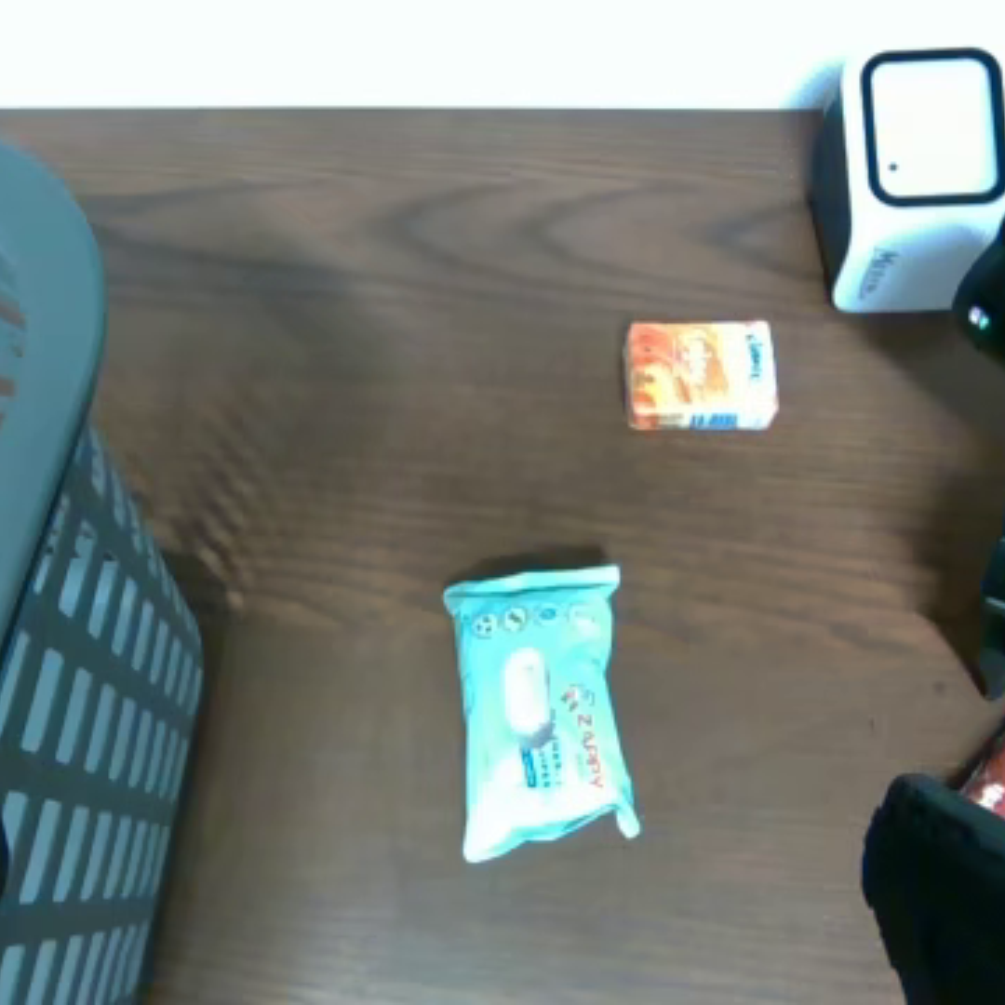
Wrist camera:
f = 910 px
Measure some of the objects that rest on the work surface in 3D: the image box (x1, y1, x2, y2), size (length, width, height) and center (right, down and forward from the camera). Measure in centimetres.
- light blue snack packet: [444, 567, 639, 863], [12.4, 7.6, 3.8], [1.6, 9.6, 42.2] cm

